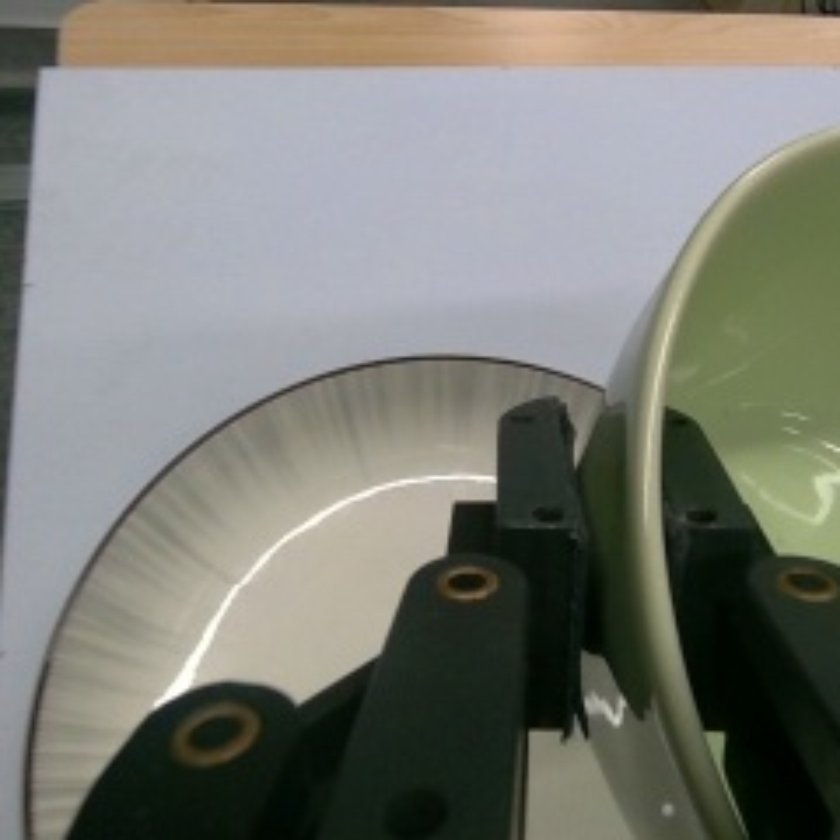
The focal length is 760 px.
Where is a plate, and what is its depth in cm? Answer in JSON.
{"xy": [264, 551], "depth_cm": 20.1}
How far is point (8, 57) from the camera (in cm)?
119.5
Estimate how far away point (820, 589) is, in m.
0.069
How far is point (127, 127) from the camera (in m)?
0.298
